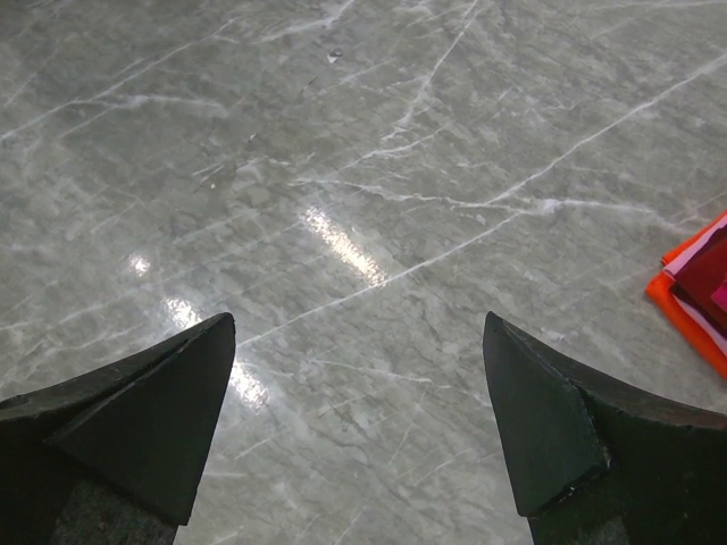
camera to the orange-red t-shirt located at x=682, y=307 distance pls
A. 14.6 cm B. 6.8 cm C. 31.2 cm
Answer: C
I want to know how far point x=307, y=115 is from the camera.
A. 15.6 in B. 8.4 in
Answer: A
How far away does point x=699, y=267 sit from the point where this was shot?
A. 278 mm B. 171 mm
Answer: A
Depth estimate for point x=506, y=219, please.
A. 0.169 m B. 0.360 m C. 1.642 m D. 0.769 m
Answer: B
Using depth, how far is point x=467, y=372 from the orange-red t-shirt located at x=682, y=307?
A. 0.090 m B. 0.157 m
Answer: B
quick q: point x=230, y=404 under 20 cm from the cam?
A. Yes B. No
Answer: B
